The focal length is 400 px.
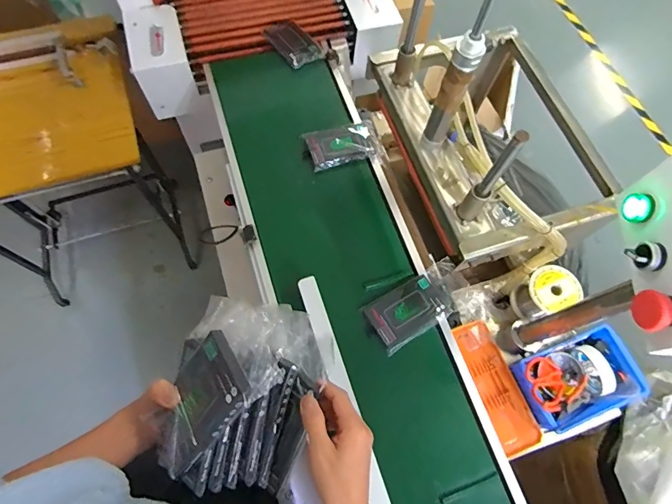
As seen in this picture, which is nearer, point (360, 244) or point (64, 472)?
point (64, 472)

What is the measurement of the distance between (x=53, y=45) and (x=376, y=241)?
0.89 m

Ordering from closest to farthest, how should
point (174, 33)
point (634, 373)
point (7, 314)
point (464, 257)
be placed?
point (464, 257), point (634, 373), point (174, 33), point (7, 314)

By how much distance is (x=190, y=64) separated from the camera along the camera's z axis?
3.024 ft

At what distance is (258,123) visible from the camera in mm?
1071

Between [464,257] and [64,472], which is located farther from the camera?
[464,257]

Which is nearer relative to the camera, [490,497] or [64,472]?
[64,472]

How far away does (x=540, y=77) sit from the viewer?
2.313 ft

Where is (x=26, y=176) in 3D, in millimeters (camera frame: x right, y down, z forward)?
(-655, -160, 848)

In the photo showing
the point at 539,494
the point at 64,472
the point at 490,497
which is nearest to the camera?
the point at 64,472

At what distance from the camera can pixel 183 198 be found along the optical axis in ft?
4.98

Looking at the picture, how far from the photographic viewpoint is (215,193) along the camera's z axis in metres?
0.88

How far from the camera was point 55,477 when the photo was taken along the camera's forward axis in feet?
1.13

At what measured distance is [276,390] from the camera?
0.43 m

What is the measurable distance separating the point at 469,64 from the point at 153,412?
1.756 feet

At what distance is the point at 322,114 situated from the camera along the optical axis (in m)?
1.05

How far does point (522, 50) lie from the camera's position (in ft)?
2.34

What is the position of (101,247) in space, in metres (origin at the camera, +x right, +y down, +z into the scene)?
(-0.852, -0.016, 1.459)

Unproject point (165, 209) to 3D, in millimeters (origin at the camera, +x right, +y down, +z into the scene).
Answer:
(-640, -159, 1504)

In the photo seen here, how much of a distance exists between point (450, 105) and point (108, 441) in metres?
0.58

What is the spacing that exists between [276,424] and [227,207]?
21.95 inches

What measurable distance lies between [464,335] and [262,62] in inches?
31.61

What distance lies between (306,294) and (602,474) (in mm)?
795
